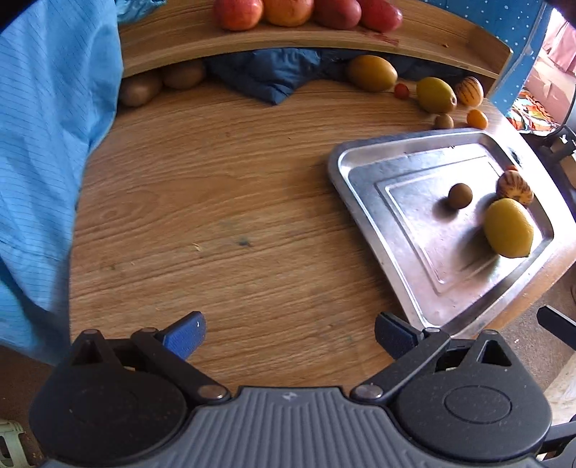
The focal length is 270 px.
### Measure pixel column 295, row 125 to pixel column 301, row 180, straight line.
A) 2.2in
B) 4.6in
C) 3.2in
C)

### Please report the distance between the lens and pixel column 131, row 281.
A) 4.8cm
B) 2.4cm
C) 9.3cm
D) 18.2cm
D)

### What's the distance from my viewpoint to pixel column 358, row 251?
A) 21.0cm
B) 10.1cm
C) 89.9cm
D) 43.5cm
A)

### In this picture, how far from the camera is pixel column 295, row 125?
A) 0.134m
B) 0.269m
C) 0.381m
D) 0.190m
B)

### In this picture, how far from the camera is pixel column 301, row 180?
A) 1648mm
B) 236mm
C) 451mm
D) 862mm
B)

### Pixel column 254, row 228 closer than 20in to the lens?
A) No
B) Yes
B)

